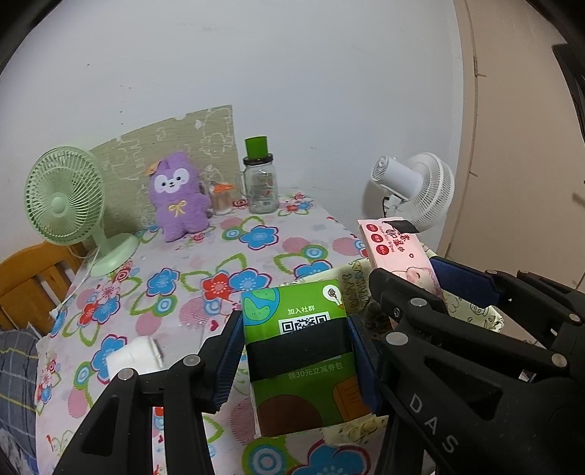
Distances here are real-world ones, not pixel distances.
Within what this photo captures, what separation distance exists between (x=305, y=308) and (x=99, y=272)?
1.877 ft

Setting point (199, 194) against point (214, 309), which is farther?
point (199, 194)

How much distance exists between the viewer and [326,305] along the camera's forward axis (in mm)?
107

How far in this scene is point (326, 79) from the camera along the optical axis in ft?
1.963

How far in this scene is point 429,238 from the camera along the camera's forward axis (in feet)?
3.837

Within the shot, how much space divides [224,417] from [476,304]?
0.259 metres

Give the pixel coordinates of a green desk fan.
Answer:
[68, 205]

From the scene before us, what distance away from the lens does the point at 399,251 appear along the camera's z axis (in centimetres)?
14.1

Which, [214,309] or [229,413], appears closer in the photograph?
[229,413]

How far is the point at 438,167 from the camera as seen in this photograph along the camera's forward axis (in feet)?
2.004

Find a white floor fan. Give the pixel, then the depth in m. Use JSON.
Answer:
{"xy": [416, 186], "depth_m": 0.671}

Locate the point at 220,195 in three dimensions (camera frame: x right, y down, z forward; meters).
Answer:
(-0.184, -0.111, 0.574)

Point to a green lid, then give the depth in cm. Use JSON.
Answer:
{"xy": [256, 148], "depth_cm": 50.7}

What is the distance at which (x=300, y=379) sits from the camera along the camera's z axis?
0.085 meters

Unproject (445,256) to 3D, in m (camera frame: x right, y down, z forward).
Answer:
(0.914, 0.093, 1.169)

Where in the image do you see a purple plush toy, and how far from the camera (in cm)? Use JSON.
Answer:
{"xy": [178, 197], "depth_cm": 49.8}

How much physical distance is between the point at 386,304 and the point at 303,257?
1.071ft

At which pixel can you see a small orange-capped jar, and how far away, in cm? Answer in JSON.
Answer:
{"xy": [221, 199], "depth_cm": 58.4}

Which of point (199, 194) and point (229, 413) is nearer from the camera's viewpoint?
point (229, 413)

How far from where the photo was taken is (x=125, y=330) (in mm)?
291

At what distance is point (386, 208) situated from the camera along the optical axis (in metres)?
0.733

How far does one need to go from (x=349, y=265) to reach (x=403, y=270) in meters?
0.113

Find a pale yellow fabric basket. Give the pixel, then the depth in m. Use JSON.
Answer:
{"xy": [476, 314], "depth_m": 0.182}
